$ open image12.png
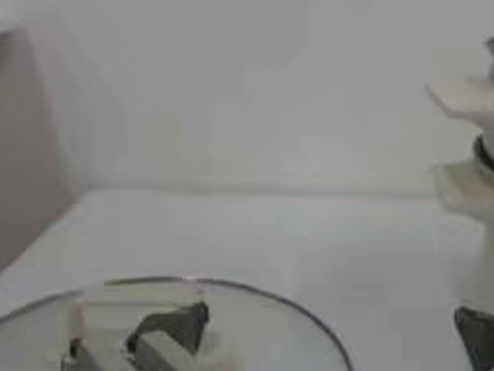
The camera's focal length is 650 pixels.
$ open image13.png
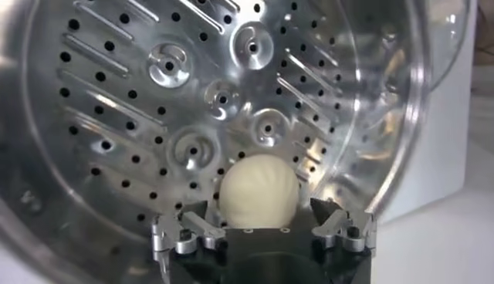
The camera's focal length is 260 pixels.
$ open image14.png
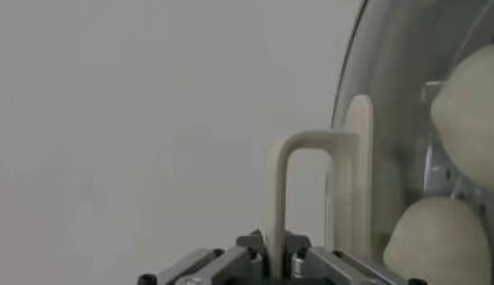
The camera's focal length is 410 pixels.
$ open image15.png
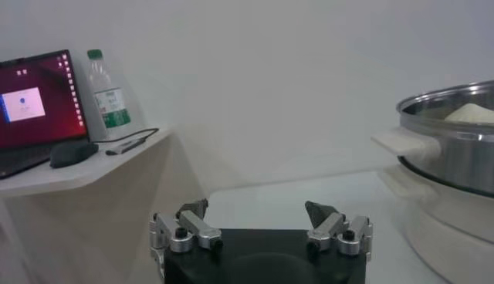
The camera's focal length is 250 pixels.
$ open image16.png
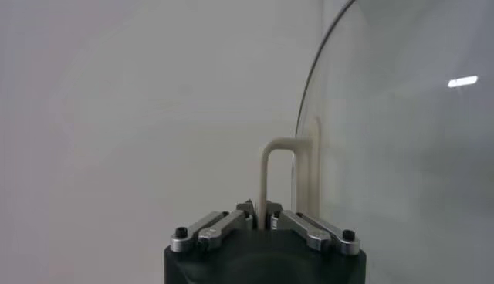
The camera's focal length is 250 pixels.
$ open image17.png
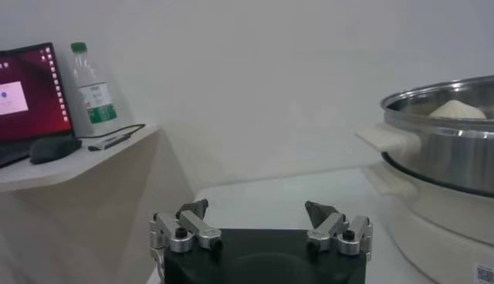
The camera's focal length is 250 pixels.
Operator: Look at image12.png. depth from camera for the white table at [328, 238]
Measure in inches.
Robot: 25.9
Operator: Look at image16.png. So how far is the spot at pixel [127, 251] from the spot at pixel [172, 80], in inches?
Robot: 16.2
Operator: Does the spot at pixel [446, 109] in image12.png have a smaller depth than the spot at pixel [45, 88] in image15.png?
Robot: yes
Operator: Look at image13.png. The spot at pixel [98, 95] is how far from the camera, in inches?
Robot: 7.6
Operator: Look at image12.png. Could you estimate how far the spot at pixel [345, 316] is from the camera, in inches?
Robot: 20.6
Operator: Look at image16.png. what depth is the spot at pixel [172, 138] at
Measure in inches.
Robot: 23.0
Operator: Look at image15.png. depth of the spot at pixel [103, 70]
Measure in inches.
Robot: 26.3
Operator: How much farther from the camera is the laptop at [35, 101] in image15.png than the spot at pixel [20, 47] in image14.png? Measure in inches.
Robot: 6.8
